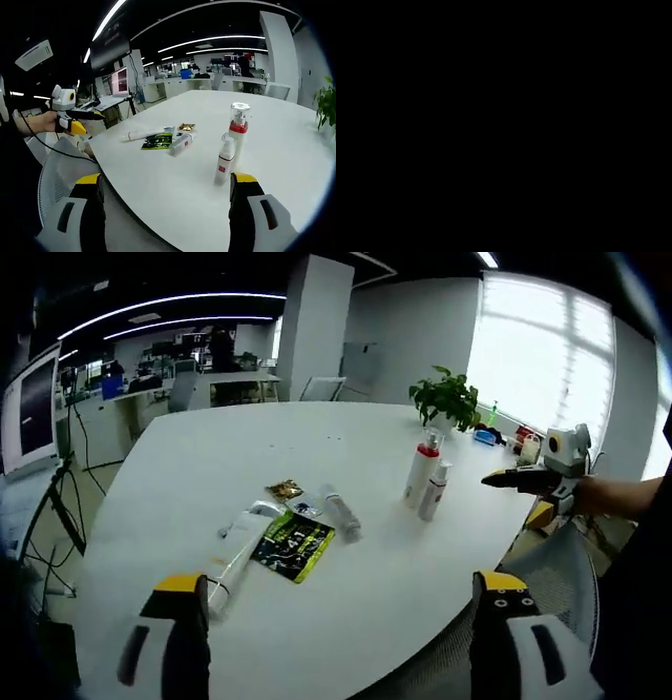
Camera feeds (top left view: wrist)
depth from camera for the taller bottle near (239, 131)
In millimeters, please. About 180 millimeters
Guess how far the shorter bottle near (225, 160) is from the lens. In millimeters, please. About 180 millimeters
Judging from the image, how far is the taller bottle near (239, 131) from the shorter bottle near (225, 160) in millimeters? About 61 millimeters
